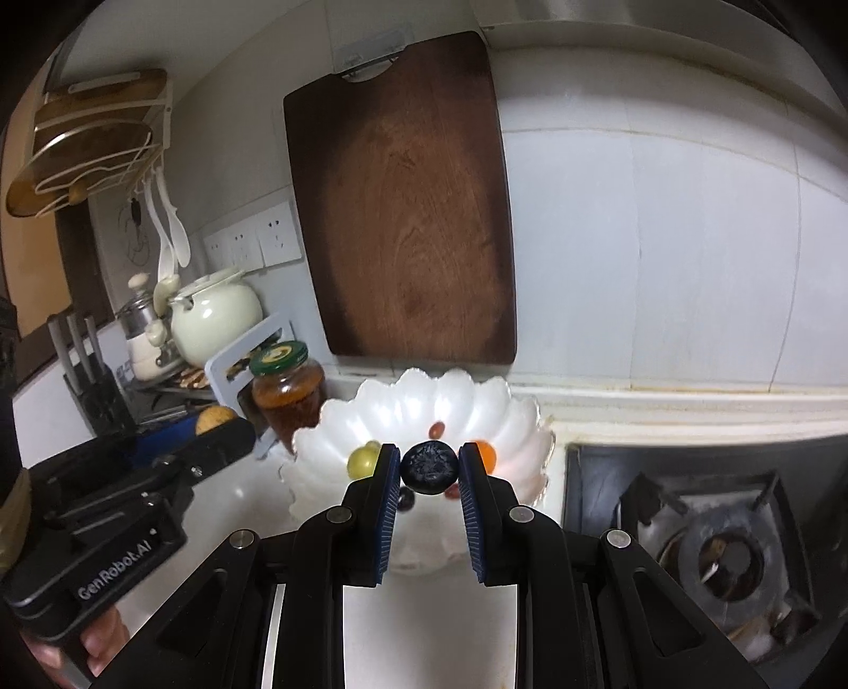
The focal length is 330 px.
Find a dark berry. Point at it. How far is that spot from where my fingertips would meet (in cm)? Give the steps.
Where the fingertips would meet: at (431, 454), depth ~ 12.9 cm
Dark berry: at (431, 465), depth ~ 11.4 cm
Ahead = object depth - fingertip depth = 11.4 - 12.9 = -1.5 cm
Right of the fingertips ~ 0.0 cm
Down from the fingertips ~ -0.1 cm
Distance = sqrt(ahead**2 + right**2 + down**2) = sqrt((-1.5)**2 + 0.0**2 + (-0.1)**2) = 1.5 cm
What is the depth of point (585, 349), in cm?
36.5
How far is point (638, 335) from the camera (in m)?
0.331
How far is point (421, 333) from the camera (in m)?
0.396
